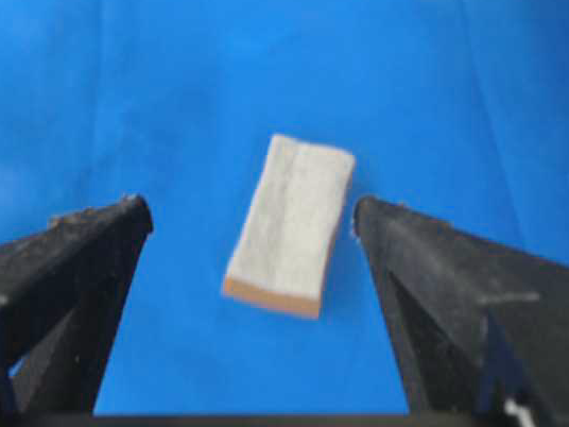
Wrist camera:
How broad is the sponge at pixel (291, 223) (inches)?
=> 2.1 in
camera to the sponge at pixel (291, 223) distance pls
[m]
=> 0.417 m
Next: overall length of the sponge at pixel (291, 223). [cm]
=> 11.1 cm
